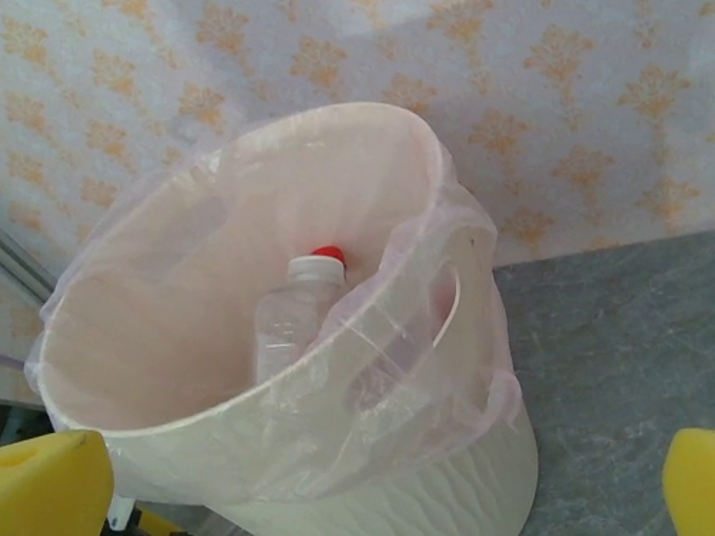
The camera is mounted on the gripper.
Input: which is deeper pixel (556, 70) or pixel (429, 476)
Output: The more distant is pixel (556, 70).
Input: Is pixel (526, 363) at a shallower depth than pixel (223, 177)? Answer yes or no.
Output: no
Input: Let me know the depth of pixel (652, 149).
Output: 52.0cm from the camera.
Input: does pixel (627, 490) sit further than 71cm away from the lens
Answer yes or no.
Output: no
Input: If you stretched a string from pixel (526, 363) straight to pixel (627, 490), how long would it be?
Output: Approximately 14.6cm.
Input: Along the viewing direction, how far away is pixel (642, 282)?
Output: It's 53.9cm away.
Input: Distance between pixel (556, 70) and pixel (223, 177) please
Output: Looks like 30.7cm.
